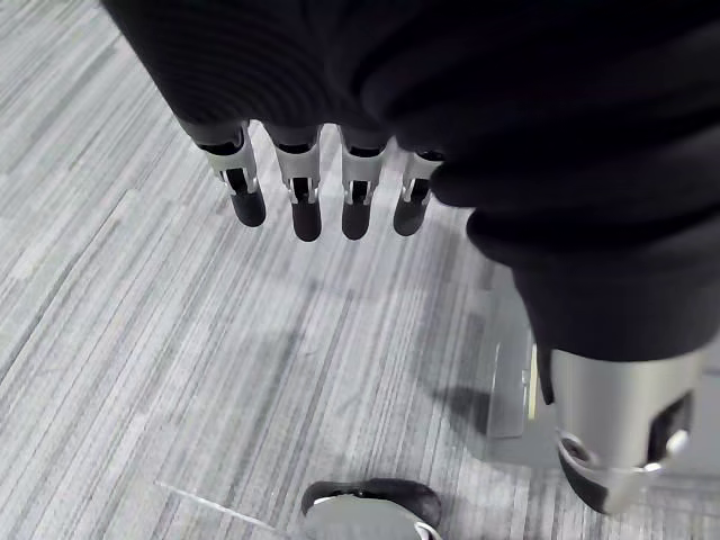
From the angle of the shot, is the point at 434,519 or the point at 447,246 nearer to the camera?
the point at 434,519

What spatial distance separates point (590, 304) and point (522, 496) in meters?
0.56

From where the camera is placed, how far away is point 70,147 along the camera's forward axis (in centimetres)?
75.6

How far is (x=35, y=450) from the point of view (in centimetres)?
50.9

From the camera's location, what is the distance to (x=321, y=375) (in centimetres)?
56.0

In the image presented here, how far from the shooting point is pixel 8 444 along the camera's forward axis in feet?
1.68

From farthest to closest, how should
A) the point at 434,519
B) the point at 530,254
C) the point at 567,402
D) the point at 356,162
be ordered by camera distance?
the point at 434,519 > the point at 356,162 > the point at 567,402 > the point at 530,254

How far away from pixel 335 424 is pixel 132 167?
0.69 m

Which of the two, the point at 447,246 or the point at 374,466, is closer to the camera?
the point at 374,466

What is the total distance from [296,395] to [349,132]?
1.701 ft

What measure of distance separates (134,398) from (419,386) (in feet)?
1.50

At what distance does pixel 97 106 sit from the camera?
2.665 ft

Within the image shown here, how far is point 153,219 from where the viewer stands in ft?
2.23

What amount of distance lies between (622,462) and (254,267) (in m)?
0.62

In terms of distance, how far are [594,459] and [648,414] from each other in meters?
0.02

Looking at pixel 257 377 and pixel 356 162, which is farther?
pixel 257 377

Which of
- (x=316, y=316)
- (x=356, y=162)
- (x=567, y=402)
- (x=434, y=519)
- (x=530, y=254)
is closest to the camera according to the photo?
(x=530, y=254)

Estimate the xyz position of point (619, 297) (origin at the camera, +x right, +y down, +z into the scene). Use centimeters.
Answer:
(4.6, 0.3, 6.2)

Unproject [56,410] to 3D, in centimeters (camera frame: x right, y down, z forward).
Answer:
(-49.2, 20.5, 53.4)

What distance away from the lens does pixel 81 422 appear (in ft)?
1.73

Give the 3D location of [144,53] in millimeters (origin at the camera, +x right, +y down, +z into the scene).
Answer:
(-37, -38, 57)

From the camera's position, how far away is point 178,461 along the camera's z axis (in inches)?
19.91

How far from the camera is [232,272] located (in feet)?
2.08
